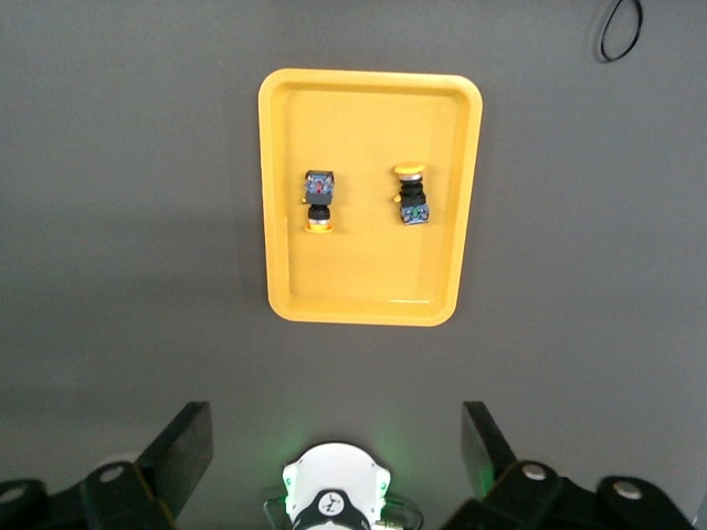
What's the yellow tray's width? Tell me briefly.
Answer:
26.5 centimetres or so.
